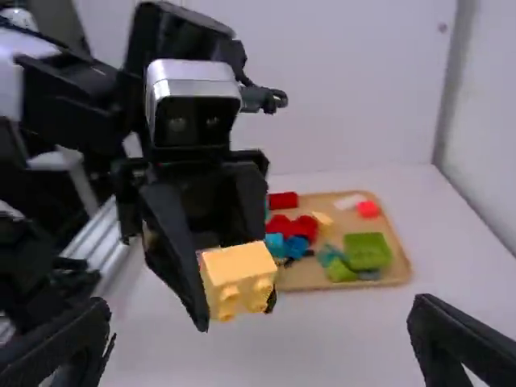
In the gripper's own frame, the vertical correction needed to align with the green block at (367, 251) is 22.2 centimeters down.
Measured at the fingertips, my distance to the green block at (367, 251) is 44.3 centimeters.
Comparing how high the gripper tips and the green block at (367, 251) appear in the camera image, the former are lower.
